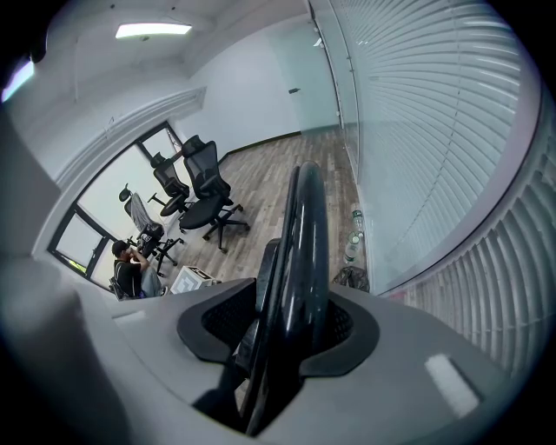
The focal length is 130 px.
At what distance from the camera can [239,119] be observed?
105.90 inches

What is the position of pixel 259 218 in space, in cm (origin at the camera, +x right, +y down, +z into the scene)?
(-20.6, 2.4, 150.7)

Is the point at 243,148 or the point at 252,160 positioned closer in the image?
the point at 252,160

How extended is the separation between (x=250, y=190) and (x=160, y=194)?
6.355ft

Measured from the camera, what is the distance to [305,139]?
8.324ft

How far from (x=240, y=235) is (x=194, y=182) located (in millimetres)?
812

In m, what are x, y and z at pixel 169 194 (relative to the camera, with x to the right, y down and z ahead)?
(-1.655, -0.343, 1.674)

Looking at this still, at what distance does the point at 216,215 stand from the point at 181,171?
7.611 feet

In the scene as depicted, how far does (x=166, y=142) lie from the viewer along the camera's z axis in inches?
85.16

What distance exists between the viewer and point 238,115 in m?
2.601

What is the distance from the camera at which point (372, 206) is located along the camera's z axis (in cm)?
81.2

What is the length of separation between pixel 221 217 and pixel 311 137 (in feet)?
7.959

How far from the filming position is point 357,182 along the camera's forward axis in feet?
4.158

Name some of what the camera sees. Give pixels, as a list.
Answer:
- seated person (130, 269)

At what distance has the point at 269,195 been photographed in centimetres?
170.8

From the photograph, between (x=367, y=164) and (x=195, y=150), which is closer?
(x=367, y=164)

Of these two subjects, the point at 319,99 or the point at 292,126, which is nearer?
the point at 319,99

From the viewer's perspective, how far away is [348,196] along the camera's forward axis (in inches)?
49.74
